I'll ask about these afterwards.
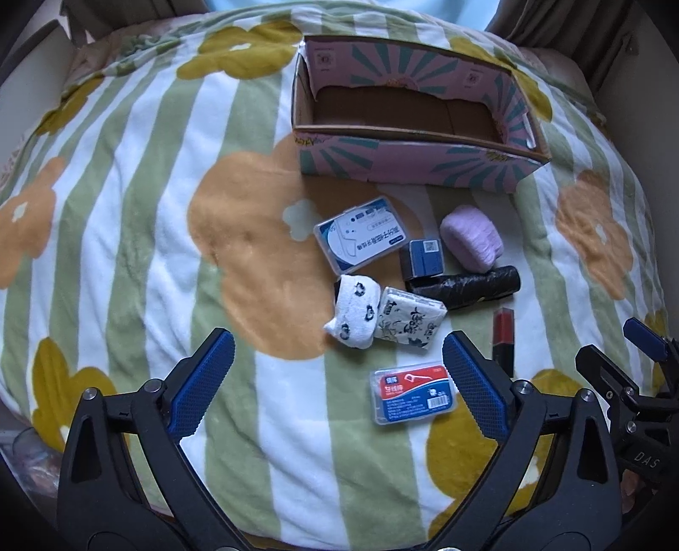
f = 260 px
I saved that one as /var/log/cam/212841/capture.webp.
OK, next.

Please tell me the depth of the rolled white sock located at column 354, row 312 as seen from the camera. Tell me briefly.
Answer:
249 mm.
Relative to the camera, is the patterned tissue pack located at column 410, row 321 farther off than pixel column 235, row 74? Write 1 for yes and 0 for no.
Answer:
0
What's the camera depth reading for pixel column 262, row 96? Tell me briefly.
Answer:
It's 317 mm away.
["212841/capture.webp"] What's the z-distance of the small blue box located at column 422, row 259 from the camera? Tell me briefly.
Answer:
Looks like 264 mm.
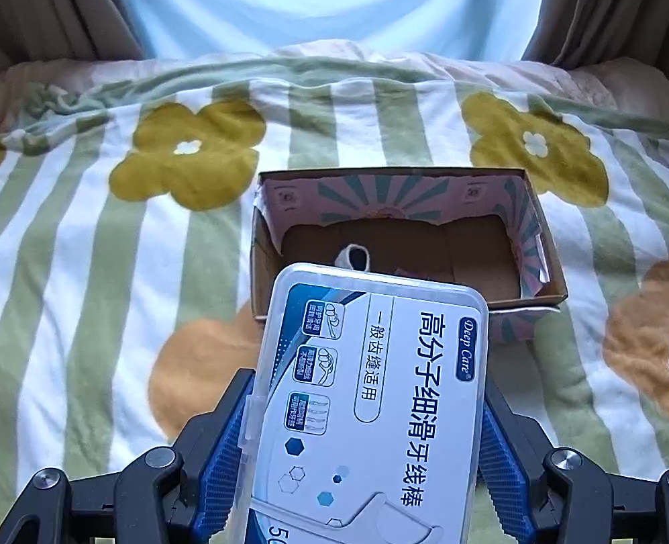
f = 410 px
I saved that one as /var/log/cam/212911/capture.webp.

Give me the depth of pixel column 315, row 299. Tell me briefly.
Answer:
Maybe 113 mm.
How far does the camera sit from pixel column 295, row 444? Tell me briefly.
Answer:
Its depth is about 97 mm.
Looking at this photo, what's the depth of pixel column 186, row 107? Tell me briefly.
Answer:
Estimated at 671 mm.
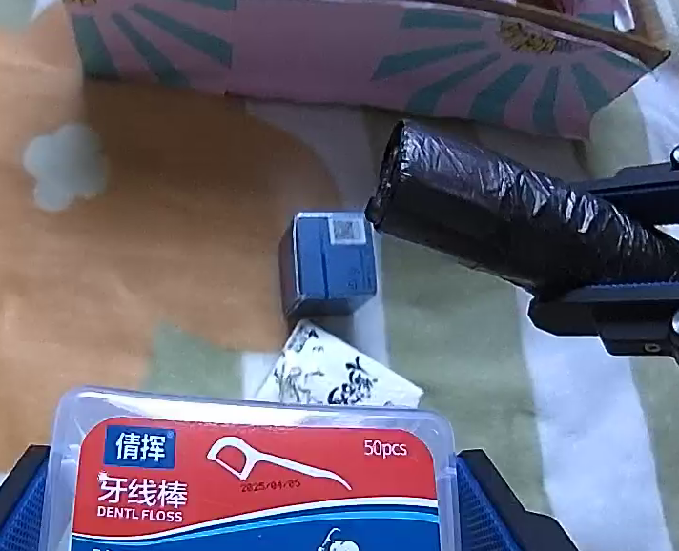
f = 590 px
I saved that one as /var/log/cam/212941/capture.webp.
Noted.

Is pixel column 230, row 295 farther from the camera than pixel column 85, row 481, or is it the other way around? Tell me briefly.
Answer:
Pixel column 230, row 295 sits farther back.
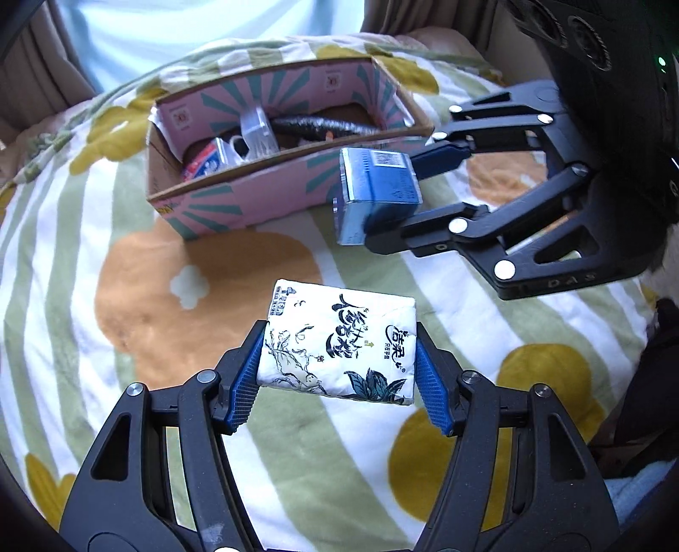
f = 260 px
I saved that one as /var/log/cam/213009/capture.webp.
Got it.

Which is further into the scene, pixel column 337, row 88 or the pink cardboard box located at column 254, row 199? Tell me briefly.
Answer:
It would be pixel column 337, row 88.
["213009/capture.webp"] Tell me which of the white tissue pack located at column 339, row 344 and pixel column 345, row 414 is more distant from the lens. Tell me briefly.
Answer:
pixel column 345, row 414
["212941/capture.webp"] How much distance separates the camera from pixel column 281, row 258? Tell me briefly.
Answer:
Roughly 284 mm from the viewpoint.
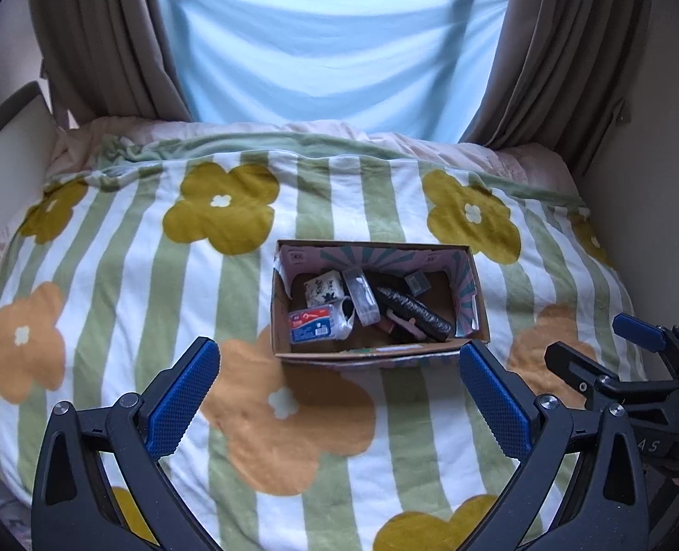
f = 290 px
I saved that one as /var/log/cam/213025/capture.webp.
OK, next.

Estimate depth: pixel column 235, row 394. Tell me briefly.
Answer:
About 410 mm from the camera.
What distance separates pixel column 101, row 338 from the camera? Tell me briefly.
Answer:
Pixel column 101, row 338 sits about 409 mm away.
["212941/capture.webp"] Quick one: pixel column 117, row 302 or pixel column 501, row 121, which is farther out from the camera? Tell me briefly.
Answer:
Pixel column 501, row 121 lies farther out.
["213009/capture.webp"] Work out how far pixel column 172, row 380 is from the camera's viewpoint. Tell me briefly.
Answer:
I'd estimate 199 mm.
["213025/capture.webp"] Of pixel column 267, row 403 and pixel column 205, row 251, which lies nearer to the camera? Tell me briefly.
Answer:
Closer: pixel column 267, row 403
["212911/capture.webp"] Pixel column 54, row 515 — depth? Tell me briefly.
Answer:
Somewhere near 59 mm.
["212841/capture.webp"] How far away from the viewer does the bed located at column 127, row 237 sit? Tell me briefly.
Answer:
283 mm.
